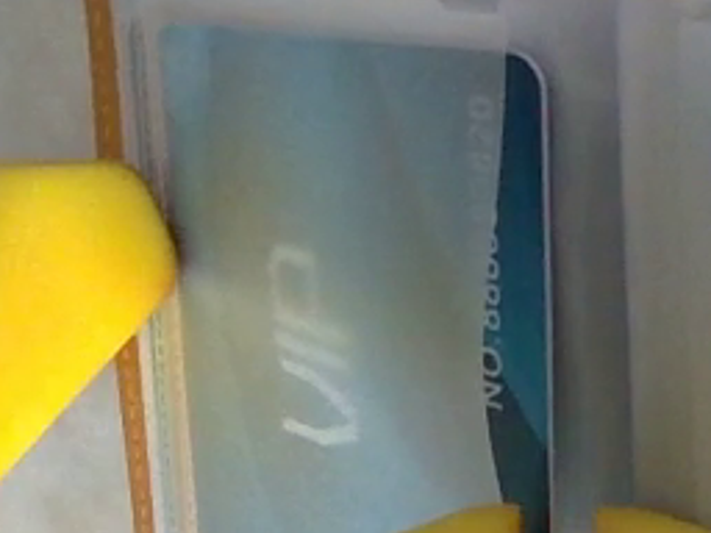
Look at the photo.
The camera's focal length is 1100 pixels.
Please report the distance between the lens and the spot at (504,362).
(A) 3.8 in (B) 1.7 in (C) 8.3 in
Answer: (A)
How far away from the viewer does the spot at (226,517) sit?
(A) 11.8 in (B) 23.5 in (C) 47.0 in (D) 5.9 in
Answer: (D)
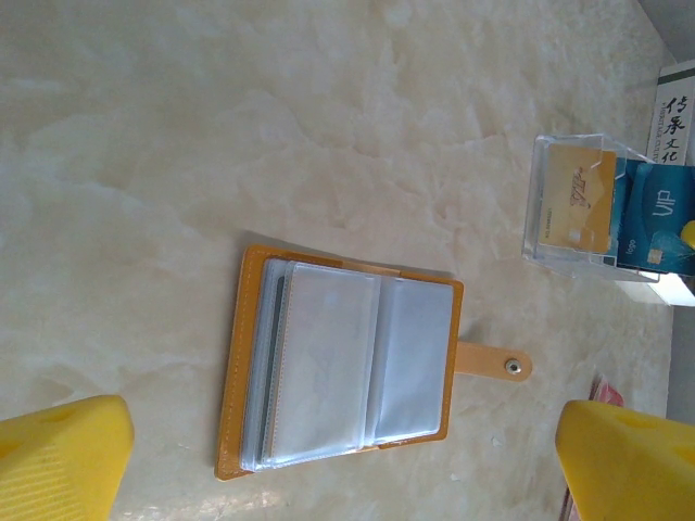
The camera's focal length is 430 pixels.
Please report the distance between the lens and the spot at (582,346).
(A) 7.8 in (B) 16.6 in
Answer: (B)
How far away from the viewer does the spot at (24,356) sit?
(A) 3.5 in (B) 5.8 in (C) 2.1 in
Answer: (B)
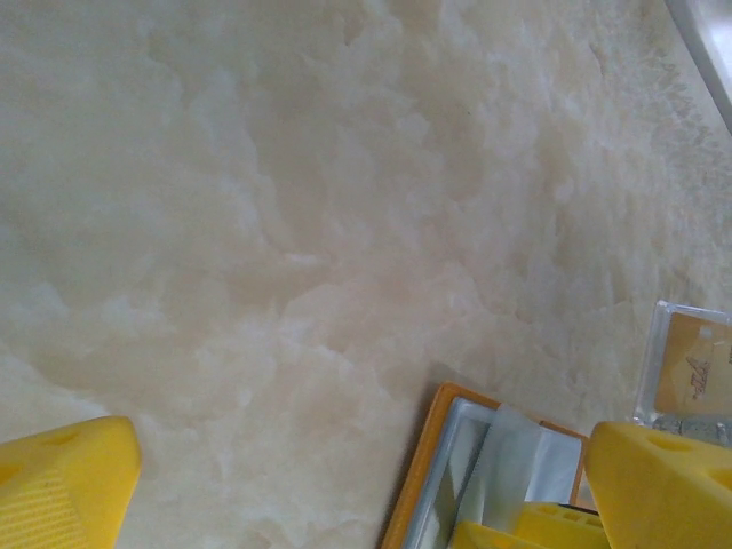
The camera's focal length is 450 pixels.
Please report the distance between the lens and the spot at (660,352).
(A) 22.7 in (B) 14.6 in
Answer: (B)
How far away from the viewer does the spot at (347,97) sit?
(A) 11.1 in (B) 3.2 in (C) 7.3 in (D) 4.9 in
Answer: (C)
